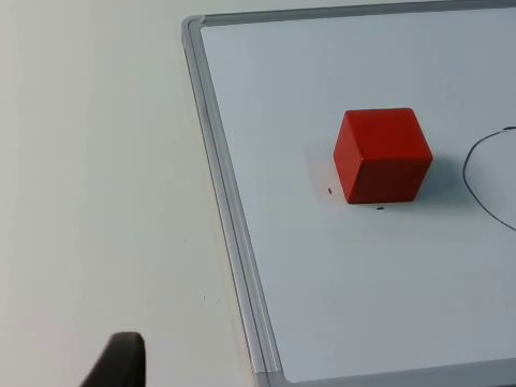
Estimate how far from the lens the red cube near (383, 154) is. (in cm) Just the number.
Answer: 44.7
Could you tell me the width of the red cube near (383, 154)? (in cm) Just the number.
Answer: 7.3
